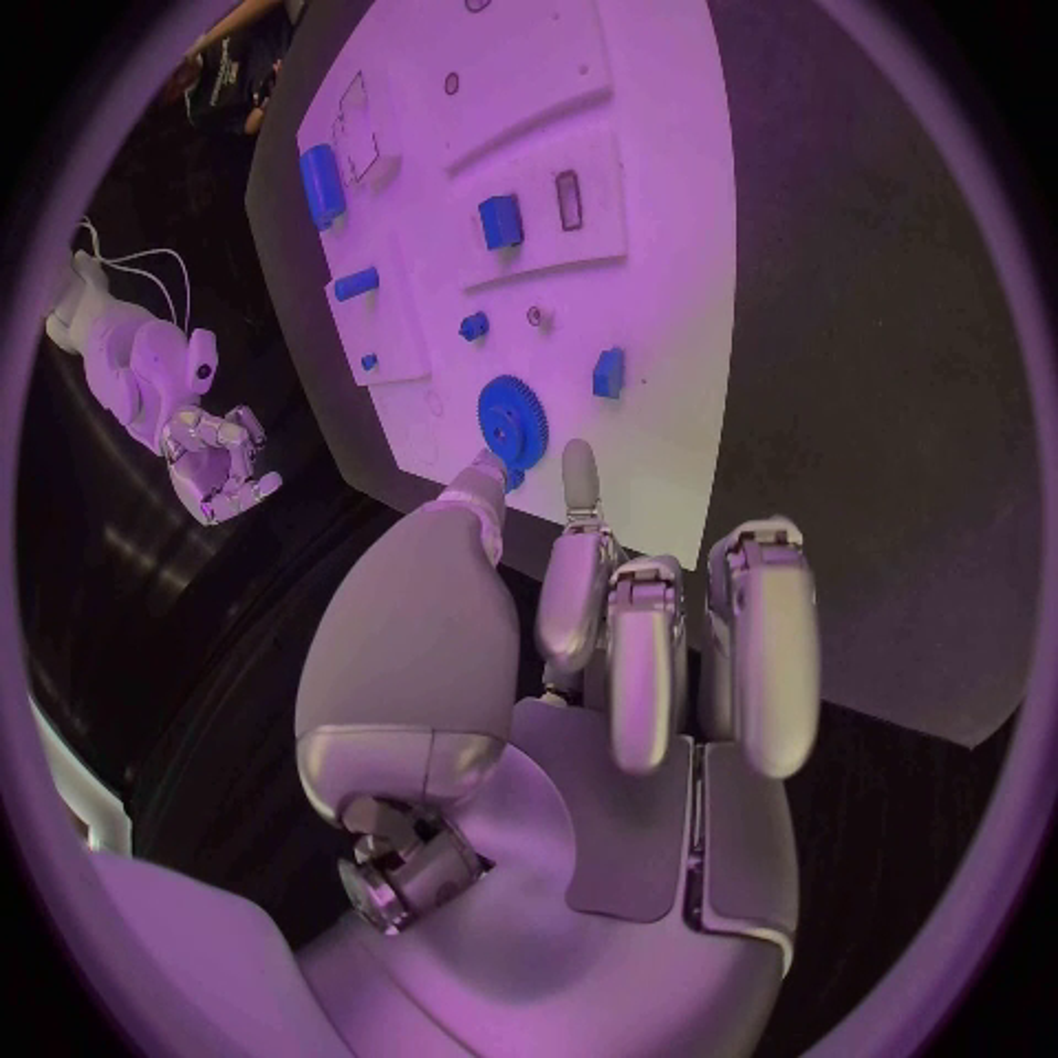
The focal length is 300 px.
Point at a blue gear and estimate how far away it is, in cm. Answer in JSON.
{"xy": [512, 419], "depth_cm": 21.0}
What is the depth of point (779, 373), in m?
0.116
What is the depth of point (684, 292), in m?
0.122
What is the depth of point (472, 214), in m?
0.146
